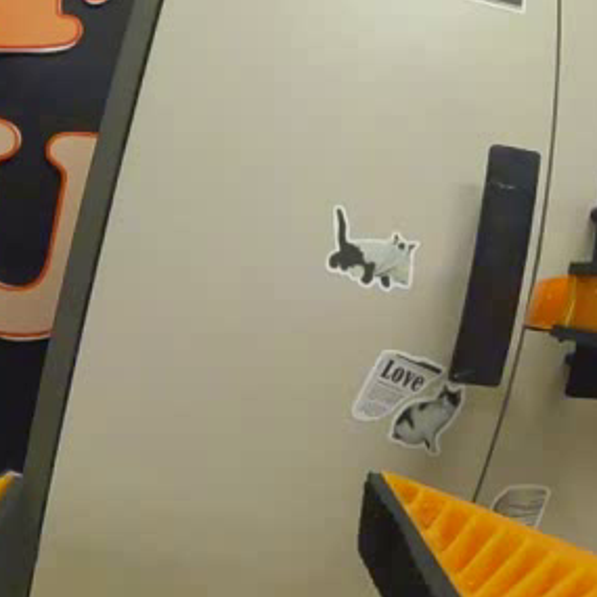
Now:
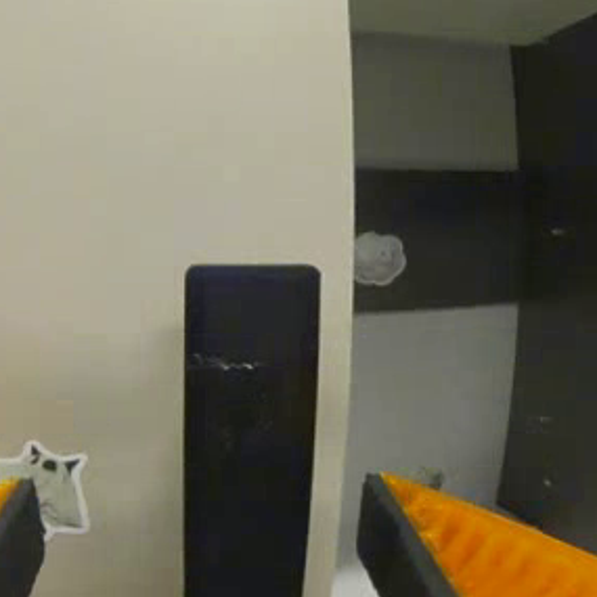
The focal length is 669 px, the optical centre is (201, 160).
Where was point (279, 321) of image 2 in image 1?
[520, 169]
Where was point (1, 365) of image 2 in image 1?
[385, 189]
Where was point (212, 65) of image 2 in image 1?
[494, 70]
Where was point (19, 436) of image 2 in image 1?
[386, 226]
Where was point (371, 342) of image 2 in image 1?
hidden
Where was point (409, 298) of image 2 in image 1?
hidden
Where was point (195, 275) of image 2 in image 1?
[490, 145]
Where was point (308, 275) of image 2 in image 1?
[533, 152]
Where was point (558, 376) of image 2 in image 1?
out of view
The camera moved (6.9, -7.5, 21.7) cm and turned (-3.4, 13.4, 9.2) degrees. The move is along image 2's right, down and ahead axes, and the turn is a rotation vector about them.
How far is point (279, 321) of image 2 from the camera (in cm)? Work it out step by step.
Match in image 1: (520, 169)
Lens distortion: too large to triangulate
Depth by eye: about 14.0 cm
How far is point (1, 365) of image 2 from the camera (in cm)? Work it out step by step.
Match in image 1: (385, 189)
Lens distortion: too large to triangulate
Depth by eye: about 16.5 cm
